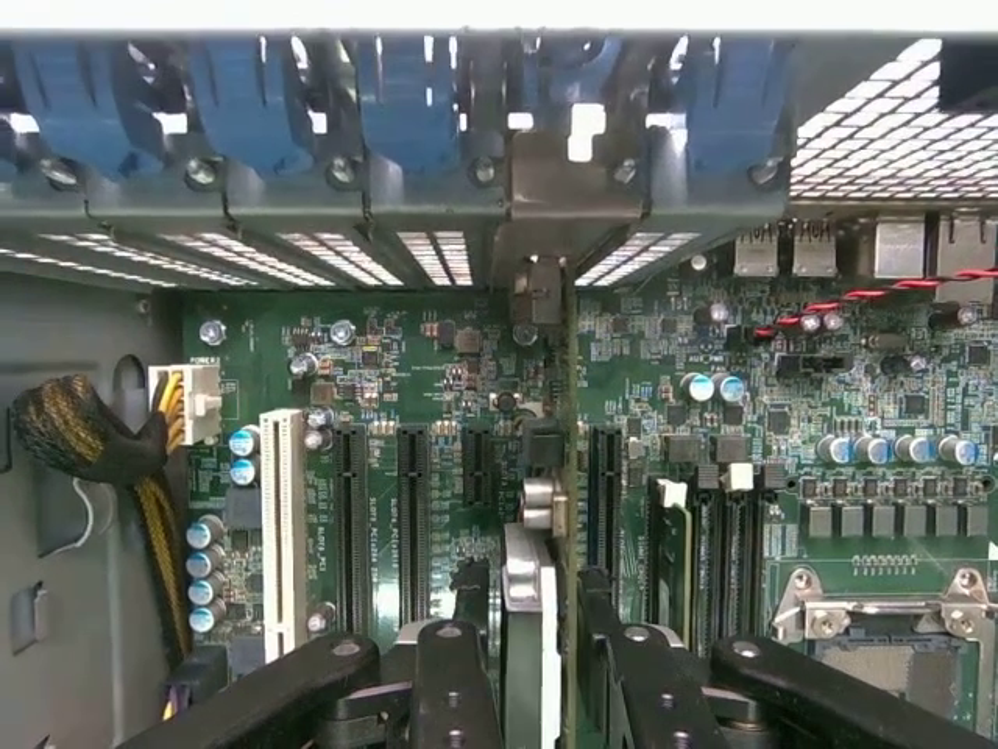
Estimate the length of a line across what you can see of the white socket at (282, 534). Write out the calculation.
Actual size ≈ 1.3 cm
Edge pixels: (262, 535), (306, 534)
Apparent size = √((306 − 262)² + (535 − 534)²) = 44 px
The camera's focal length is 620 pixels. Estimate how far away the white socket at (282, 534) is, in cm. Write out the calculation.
Depth = focal length × actual size ÷ apparent size = 620 × 1.3 ÷ 44 = 18.3 cm
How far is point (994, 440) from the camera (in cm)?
20.2
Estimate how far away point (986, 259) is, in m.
0.171
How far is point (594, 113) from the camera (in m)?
0.087
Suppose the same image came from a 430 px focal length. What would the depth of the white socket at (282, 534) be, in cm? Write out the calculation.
Depth = focal length × actual size ÷ apparent size = 430 × 1.3 ÷ 44 = 12.7 cm
